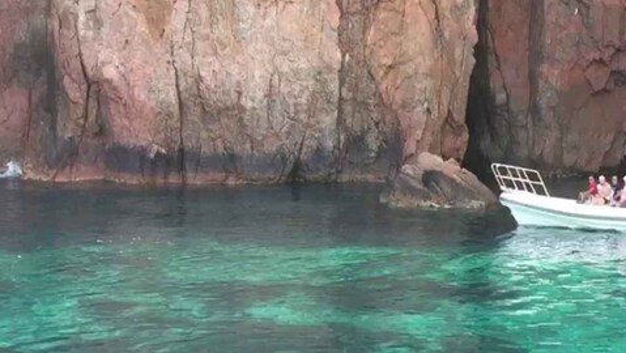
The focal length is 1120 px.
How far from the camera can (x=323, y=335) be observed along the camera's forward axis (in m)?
16.2

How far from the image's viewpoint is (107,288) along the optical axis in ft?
64.5

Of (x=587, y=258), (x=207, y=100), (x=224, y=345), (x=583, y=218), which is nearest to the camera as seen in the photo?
(x=224, y=345)

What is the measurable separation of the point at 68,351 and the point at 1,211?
15341mm

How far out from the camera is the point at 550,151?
46455 millimetres

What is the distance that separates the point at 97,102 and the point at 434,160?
1135cm

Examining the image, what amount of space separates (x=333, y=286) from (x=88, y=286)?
13.8 ft

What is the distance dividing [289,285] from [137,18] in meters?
18.8

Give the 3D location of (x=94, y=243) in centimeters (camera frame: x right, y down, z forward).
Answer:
(-460, 144, 2448)

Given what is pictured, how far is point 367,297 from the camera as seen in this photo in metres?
19.1

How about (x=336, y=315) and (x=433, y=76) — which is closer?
(x=336, y=315)

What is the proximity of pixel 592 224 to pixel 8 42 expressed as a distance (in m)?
22.7

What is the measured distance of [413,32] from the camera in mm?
39546

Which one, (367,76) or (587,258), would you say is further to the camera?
(367,76)

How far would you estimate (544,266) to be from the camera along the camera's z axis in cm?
2255

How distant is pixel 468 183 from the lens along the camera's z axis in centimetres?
3303

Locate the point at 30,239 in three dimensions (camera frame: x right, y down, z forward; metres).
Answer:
(-6.03, 1.37, 24.97)

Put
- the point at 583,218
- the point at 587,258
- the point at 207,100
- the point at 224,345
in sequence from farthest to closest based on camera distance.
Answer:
the point at 207,100 > the point at 583,218 > the point at 587,258 > the point at 224,345

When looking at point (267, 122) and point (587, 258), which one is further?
point (267, 122)

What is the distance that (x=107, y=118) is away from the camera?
123 ft

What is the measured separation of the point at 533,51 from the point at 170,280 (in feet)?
94.5

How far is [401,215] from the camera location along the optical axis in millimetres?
30537

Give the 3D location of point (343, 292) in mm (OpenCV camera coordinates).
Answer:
(527, 2013, 19505)
